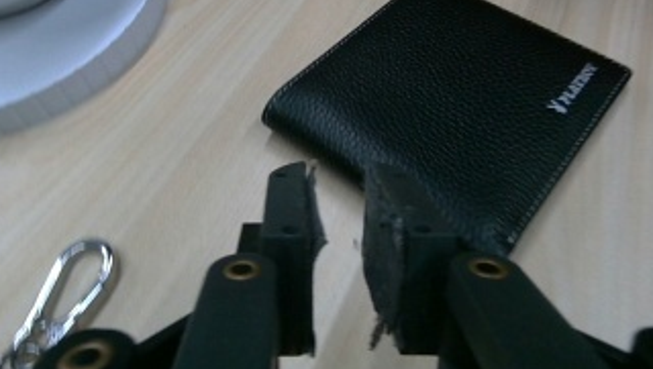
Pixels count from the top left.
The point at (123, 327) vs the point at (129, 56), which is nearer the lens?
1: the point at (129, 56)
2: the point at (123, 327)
2
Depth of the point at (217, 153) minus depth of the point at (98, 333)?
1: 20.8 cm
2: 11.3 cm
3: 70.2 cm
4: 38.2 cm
2
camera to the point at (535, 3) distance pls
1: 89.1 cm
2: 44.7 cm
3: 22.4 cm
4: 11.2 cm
3
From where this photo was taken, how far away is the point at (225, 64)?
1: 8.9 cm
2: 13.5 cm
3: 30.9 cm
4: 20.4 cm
4
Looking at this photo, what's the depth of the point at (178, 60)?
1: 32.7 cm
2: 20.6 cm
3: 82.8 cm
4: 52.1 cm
2
